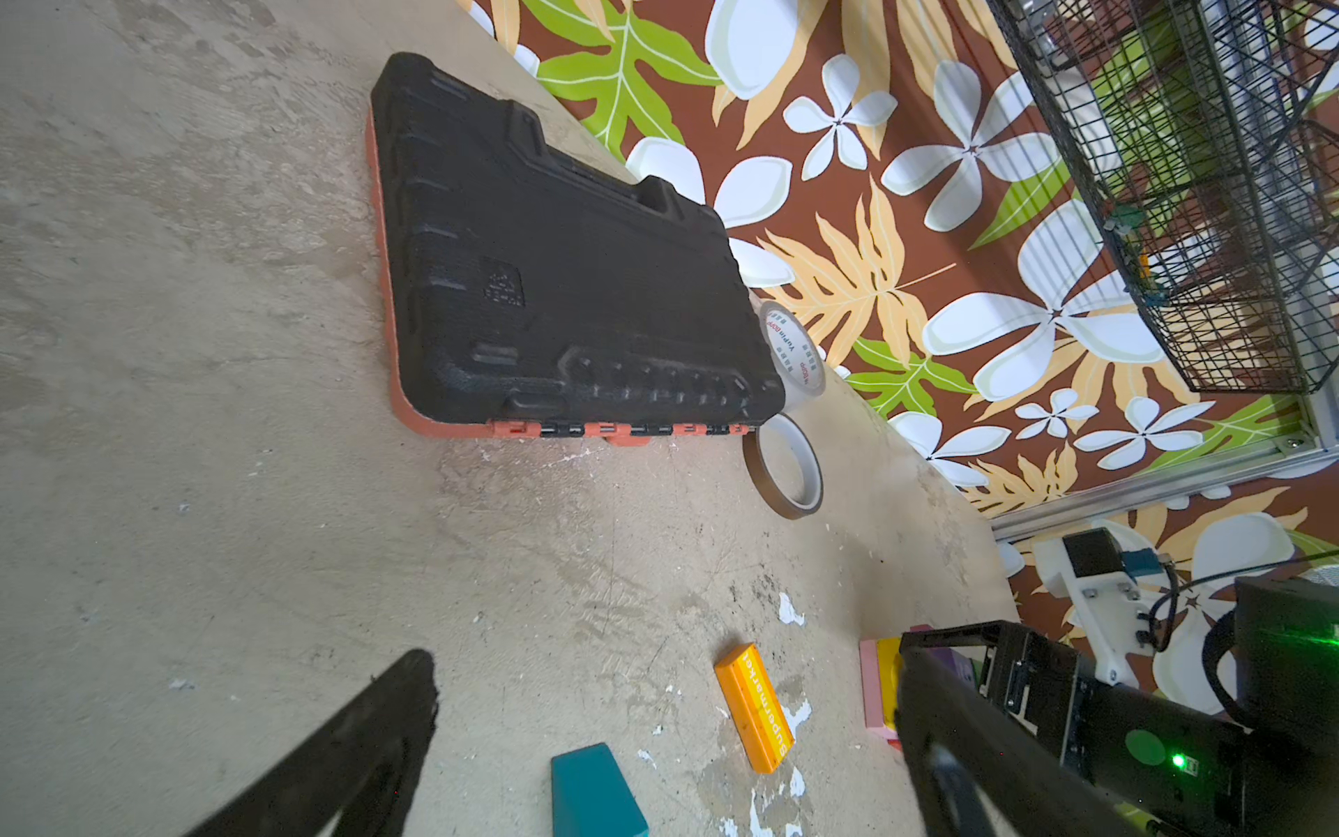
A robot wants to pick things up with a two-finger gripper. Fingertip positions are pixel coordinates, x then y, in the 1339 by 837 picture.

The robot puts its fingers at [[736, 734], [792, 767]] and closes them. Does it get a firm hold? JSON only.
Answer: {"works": false, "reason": "slips"}

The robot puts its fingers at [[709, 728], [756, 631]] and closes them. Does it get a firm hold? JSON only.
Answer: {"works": true}

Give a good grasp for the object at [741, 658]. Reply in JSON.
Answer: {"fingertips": [[714, 638], [765, 794]]}

